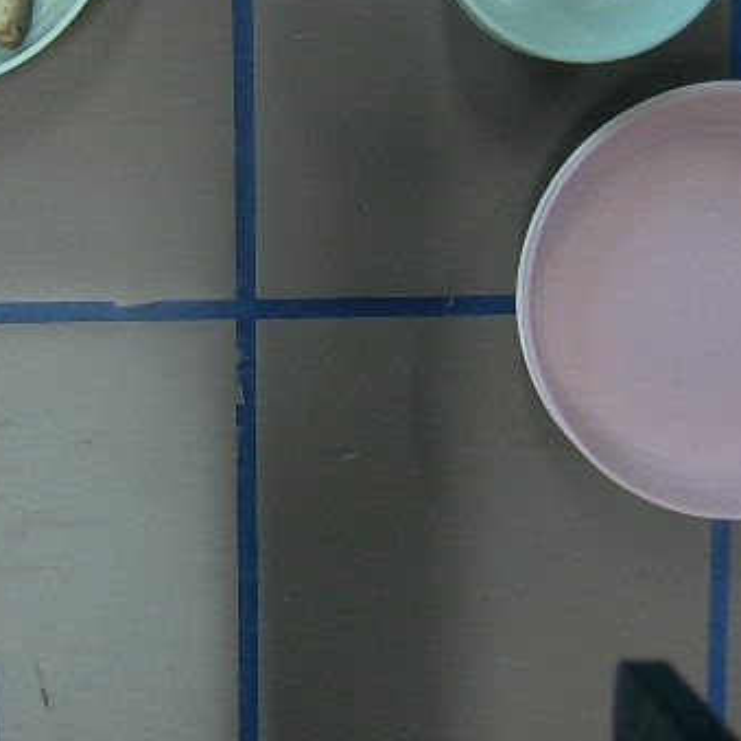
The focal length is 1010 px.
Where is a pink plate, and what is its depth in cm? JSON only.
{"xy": [722, 243], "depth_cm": 49.9}
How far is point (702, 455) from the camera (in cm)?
50.2
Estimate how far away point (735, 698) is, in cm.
52.5
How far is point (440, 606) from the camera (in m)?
0.516
